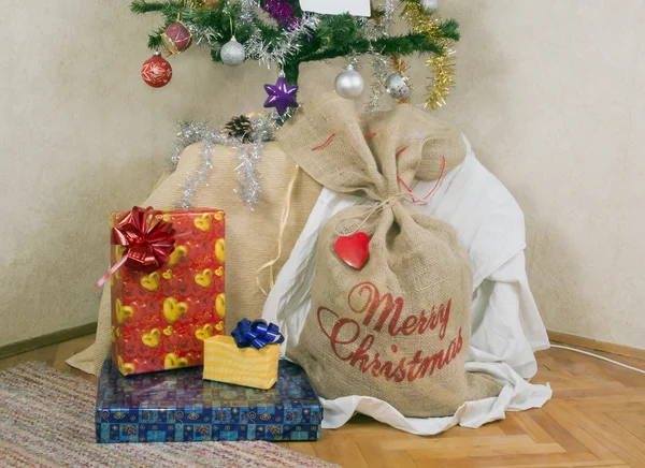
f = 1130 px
The direct distance between the blue gift box at x=203, y=408 and the burlap sack at x=401, y=269 works out to 0.44 metres.
Relative to the camera, the red wrapped gift box at x=170, y=296 sits at a depth of 2.09 metres.
Looking through the camera, the white cloth under sack at x=488, y=308 is about 2.30 metres away.
The burlap sack at x=401, y=269 is at a depth of 2.09 metres.
Between the spot at pixel x=224, y=352 and the spot at pixel x=272, y=38, the one lying at greater depth is the spot at pixel x=272, y=38.
